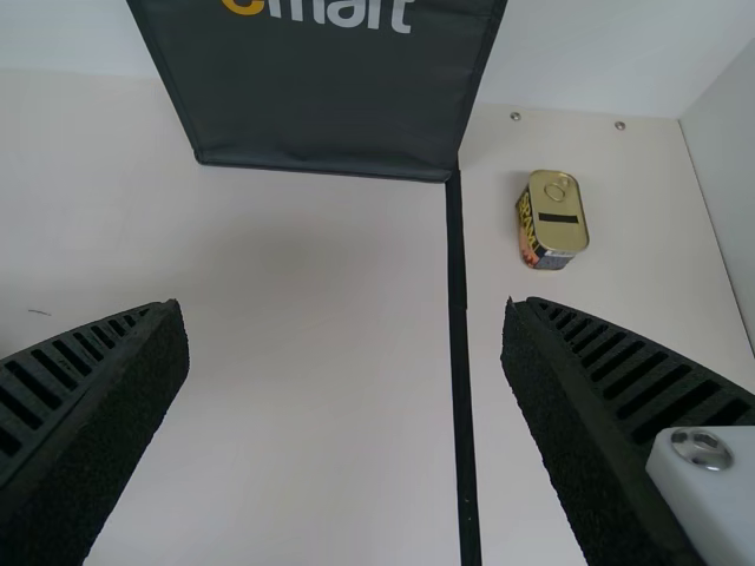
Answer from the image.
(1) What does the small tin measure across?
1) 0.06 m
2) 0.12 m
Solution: 1)
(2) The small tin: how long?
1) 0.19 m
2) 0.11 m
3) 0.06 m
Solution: 2)
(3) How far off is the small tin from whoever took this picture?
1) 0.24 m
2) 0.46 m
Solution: 2)
